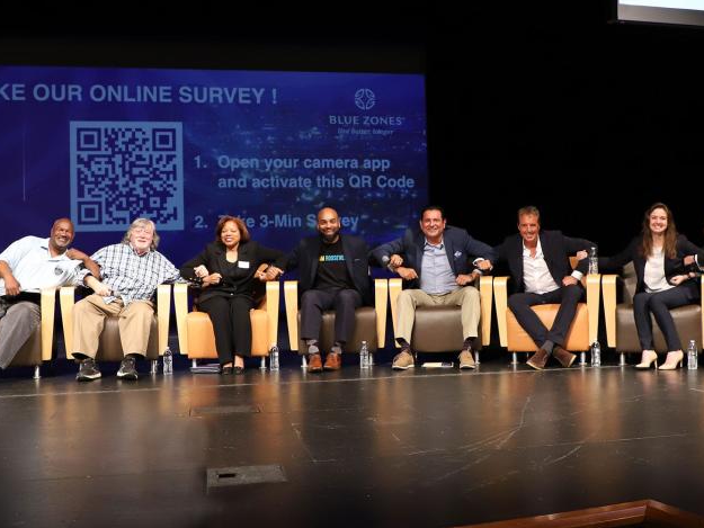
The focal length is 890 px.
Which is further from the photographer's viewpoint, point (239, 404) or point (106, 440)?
point (239, 404)

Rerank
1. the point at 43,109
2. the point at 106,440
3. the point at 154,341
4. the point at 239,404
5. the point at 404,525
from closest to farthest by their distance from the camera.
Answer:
the point at 404,525, the point at 106,440, the point at 239,404, the point at 154,341, the point at 43,109

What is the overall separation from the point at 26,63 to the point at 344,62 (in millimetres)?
2497

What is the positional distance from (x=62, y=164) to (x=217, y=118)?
49.2 inches

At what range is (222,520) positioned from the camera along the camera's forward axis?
2311 mm

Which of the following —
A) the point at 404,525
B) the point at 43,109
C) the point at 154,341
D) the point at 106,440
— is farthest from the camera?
the point at 43,109

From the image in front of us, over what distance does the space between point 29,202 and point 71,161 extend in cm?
44

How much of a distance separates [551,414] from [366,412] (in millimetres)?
795

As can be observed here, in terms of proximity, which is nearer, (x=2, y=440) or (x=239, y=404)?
(x=2, y=440)

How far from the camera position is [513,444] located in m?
3.15

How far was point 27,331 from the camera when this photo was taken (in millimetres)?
5274

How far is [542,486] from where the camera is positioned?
2.54 metres

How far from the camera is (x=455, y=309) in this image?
5.52m

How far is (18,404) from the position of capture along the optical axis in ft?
14.4

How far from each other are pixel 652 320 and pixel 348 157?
10.0 ft

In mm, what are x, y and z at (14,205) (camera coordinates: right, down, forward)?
(-2606, -456, 7065)

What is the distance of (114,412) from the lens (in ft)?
13.4

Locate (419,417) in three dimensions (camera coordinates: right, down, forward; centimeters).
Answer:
(29, 64, 376)

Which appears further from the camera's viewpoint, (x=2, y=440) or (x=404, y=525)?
(x=2, y=440)

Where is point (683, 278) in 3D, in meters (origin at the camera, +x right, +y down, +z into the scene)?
(1.98, 0.09, 5.23)

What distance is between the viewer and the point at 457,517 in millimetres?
2271

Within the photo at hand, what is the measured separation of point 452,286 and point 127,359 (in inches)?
80.2

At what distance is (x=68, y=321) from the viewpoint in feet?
17.5
